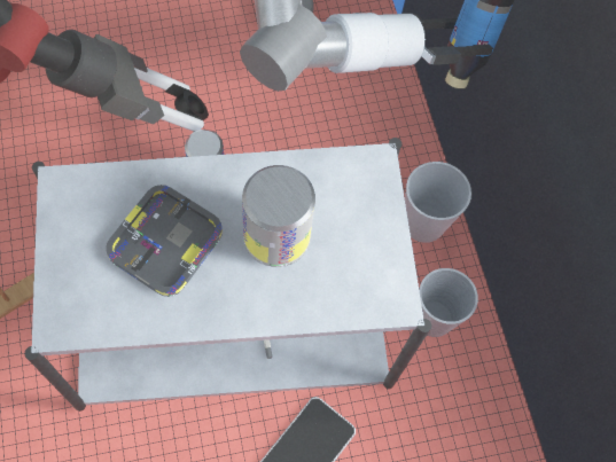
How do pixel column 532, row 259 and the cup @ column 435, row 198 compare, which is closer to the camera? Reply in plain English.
In this photo, of pixel column 532, row 259 and the cup @ column 435, row 198, the one closer to the camera is the cup @ column 435, row 198.
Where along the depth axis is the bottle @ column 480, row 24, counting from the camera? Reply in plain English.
From where the picture was taken, the bottle @ column 480, row 24 is about 111.5 cm away.
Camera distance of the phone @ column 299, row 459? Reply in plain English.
The camera is separated from the phone @ column 299, row 459 by 114.1 cm.
